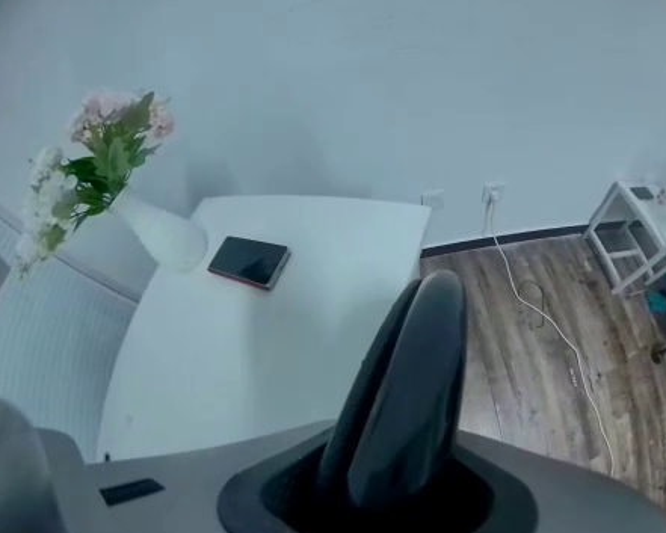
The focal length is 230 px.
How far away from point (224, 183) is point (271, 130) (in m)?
0.253

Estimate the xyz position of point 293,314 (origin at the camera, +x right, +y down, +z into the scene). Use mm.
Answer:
(-54, 64, 306)

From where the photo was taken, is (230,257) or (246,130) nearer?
(230,257)

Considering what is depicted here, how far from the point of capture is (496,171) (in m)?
0.697

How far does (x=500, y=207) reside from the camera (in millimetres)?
828

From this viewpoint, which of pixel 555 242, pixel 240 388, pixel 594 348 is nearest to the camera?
pixel 240 388

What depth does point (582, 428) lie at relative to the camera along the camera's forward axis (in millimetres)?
434

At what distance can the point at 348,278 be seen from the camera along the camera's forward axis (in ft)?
1.009

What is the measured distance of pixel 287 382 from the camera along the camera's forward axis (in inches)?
9.95

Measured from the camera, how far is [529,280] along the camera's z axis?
867 mm

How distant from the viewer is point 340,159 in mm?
721

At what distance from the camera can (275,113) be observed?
1.984 ft

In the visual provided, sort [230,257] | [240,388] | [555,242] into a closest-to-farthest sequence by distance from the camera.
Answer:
[240,388] → [230,257] → [555,242]

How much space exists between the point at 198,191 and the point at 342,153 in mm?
512

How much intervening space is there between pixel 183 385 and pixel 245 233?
28.4 centimetres

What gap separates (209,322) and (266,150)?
21.99 inches

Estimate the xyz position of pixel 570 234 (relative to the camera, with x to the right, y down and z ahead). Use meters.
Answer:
(1.318, -0.255, 0.885)

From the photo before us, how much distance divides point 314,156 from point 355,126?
15.5 cm

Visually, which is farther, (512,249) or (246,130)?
(512,249)

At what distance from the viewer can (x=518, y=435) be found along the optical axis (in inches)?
21.64

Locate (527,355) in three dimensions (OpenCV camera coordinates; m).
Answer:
(0.830, 0.361, 0.701)

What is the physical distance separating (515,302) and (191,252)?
3.975ft

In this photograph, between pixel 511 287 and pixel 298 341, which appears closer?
pixel 298 341
